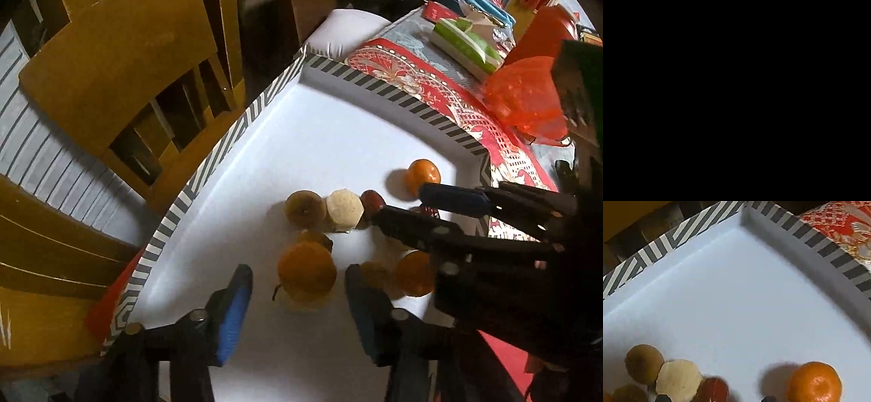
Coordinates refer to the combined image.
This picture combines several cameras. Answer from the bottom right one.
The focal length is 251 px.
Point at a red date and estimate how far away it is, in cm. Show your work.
Location: (711, 396)
Endpoints: (695, 396), (727, 401)
Size in pixels = sqrt((727 - 695)^2 + (401 - 396)^2) = 32 px
True size ≈ 1.9 cm
Depth = focal length * true size / size in pixels = 251 * 1.9 / 32 = 14.9 cm
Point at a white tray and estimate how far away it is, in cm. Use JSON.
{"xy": [800, 301], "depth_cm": 17.2}
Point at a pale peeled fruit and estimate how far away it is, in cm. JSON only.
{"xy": [678, 382], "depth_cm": 15.3}
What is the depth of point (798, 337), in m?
0.16
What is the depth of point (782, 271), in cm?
18.6
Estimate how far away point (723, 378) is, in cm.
16.3
